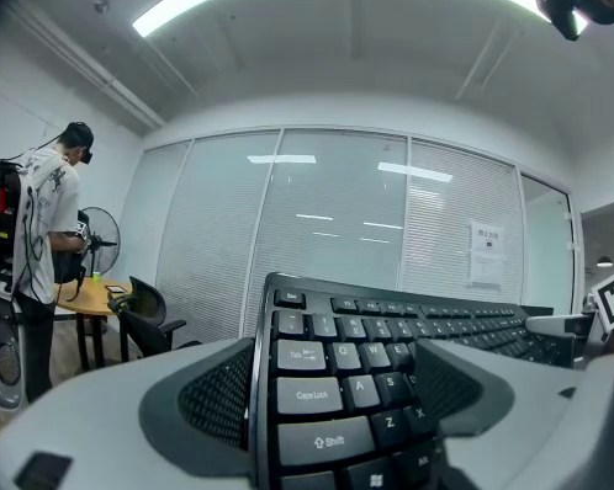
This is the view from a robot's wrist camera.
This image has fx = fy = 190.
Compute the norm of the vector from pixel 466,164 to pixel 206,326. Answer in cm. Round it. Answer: 250 centimetres
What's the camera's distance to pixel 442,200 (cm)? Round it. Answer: 113 centimetres
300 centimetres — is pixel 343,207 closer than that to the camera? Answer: yes
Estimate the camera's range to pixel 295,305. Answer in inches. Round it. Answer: 4 inches
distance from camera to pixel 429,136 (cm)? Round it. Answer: 120 centimetres
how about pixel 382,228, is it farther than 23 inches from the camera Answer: yes
